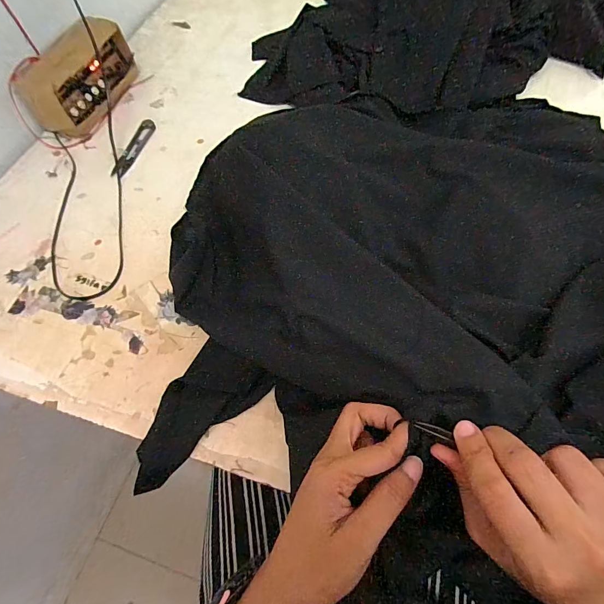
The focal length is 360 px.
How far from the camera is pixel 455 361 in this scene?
0.336 meters

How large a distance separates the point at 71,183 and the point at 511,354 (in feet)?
2.007

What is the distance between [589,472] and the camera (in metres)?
0.175

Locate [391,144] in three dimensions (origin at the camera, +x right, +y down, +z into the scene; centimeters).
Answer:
(11.6, -20.0, 46.4)

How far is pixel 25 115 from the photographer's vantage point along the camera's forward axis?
573 millimetres

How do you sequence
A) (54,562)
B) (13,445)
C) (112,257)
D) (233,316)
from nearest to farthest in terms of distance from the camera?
1. (233,316)
2. (112,257)
3. (13,445)
4. (54,562)

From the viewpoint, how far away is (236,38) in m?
0.684

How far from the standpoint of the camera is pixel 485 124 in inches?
18.98

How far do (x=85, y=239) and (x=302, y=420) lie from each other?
1.245 ft

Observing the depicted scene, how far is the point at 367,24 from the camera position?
0.585 metres

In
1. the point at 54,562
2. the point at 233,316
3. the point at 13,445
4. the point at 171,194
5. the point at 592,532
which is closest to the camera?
the point at 592,532

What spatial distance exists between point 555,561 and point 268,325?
0.292m

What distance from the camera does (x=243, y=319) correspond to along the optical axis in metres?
0.397

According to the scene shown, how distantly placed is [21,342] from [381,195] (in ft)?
1.478

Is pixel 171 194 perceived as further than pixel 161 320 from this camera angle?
Yes

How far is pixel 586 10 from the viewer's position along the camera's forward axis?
22.28 inches

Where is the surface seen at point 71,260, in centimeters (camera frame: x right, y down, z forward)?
(-29.7, -5.1, 48.6)

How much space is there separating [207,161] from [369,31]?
34.1 centimetres

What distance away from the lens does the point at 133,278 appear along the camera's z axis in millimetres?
467

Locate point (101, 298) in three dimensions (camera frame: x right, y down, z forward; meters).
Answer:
(-0.245, -0.003, 0.457)

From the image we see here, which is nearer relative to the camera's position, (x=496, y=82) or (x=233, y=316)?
(x=233, y=316)

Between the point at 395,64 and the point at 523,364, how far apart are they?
488mm

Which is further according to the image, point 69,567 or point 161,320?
point 69,567
